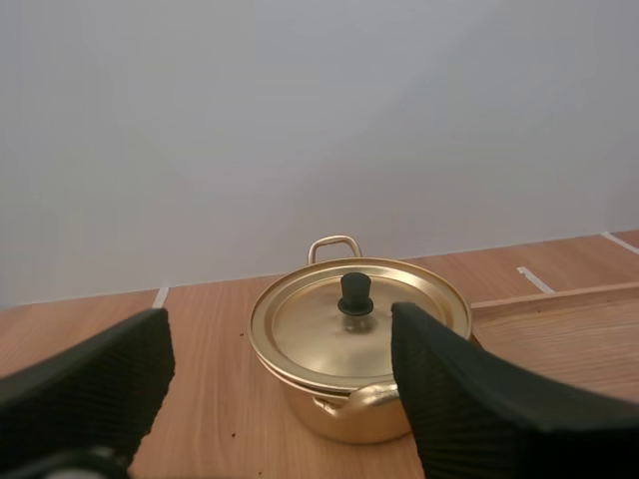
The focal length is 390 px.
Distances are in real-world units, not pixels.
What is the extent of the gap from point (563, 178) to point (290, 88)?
37.2cm

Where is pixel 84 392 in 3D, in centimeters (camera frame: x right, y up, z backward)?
(-5.0, -3.2, -7.9)

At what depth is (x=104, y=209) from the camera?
44.5 centimetres

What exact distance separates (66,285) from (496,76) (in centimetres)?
57.3

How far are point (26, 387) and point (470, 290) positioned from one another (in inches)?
17.33

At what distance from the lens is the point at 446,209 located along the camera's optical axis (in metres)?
0.503

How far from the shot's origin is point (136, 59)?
384 mm

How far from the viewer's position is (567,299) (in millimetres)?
387

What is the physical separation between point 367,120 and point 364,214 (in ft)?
0.377

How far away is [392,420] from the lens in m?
0.257

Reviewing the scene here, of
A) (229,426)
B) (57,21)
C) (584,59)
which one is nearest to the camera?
(229,426)

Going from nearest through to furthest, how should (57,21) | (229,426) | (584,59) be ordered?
1. (229,426)
2. (57,21)
3. (584,59)

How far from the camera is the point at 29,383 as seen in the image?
0.231ft

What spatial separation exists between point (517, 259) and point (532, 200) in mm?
84

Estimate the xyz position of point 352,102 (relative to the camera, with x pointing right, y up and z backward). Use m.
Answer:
(0.029, 0.151, -0.430)

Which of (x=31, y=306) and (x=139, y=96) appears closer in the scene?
(x=139, y=96)

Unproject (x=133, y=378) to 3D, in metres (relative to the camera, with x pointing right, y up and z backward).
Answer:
(-0.049, -0.036, -0.097)

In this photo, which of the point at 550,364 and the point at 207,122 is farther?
the point at 207,122

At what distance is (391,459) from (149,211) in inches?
14.33

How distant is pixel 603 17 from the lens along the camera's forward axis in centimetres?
42.6

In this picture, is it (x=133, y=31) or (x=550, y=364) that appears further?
(x=133, y=31)

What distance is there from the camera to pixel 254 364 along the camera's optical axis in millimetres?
362

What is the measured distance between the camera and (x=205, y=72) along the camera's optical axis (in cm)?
39.7
